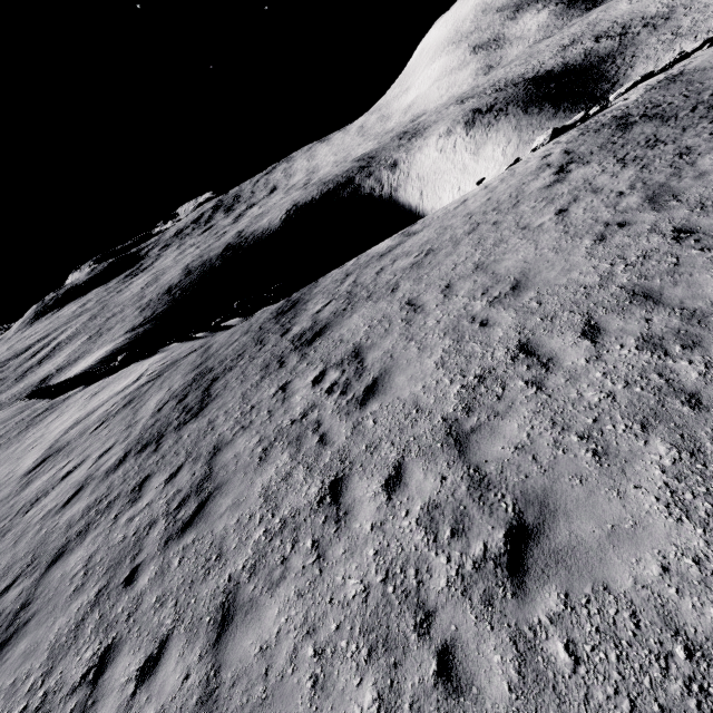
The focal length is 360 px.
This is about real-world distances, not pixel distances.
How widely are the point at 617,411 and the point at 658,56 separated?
304 feet

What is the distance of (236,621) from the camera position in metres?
4.78

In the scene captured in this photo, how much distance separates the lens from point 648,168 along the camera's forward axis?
383 inches

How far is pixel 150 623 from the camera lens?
17.6 ft

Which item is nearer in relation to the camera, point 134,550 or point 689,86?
point 134,550

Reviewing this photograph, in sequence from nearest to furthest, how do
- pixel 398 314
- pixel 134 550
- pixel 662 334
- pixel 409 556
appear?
pixel 409 556 < pixel 662 334 < pixel 134 550 < pixel 398 314

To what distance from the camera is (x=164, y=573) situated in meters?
6.07

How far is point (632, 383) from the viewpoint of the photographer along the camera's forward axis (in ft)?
16.0

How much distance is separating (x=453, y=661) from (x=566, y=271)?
24.1ft

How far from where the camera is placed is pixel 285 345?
38.0 feet

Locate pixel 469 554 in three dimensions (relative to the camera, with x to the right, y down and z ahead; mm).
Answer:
(1307, 2286, 4121)

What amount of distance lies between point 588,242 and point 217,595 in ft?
32.9

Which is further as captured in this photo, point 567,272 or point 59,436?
point 59,436

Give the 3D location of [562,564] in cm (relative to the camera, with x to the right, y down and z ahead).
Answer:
(210, 213, 365)

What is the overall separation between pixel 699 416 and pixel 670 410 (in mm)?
261

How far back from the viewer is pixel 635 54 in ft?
222

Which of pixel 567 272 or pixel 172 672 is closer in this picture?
pixel 172 672

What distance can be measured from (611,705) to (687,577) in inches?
50.1

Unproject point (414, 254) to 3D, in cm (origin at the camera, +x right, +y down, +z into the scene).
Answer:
(210, -366, 1281)

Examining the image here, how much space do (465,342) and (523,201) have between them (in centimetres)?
773

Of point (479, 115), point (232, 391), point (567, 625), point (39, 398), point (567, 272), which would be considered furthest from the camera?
point (479, 115)

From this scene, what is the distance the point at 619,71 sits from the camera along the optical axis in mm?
65562

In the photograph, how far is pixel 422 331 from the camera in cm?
843
